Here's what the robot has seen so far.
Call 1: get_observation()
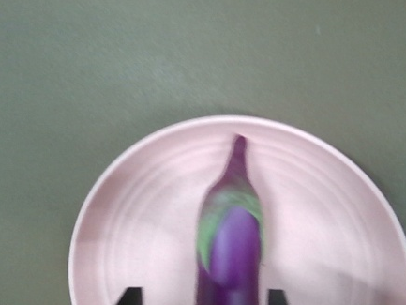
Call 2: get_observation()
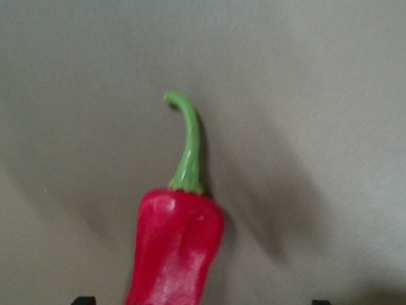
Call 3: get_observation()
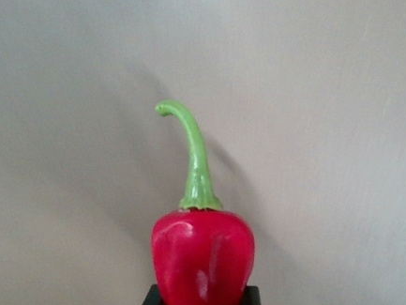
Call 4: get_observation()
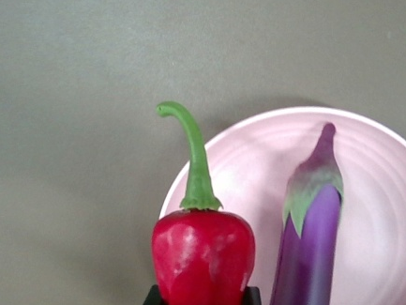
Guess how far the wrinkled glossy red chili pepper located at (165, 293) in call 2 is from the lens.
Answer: 163 millimetres
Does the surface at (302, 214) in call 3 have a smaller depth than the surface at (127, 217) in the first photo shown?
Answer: yes
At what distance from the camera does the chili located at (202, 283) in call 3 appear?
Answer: 137 millimetres
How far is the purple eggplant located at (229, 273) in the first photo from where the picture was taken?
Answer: 172 millimetres
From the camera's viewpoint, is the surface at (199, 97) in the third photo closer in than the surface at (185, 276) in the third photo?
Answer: no
